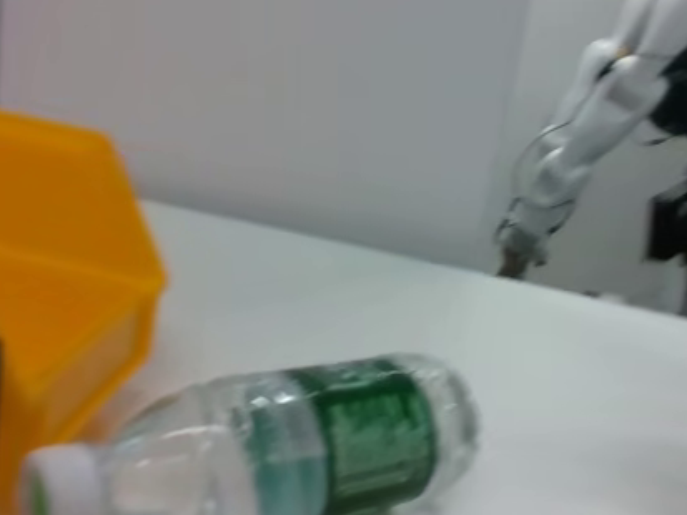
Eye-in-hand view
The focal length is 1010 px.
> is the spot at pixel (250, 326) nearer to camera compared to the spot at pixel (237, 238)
yes
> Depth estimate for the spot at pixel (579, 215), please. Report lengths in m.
about 2.506 m
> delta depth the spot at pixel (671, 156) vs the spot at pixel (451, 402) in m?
about 2.041 m
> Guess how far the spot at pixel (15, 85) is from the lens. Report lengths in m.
about 0.802 m
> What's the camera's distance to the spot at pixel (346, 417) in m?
about 0.371 m
